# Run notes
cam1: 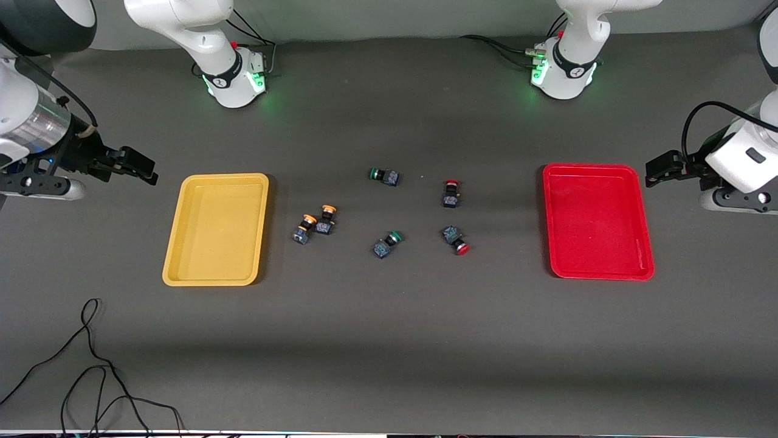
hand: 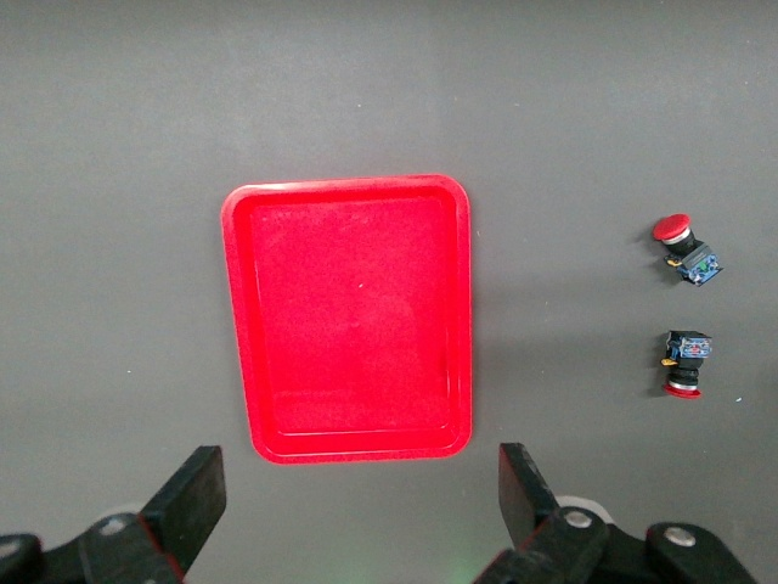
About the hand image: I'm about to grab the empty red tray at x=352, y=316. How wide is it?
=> about 267 millimeters
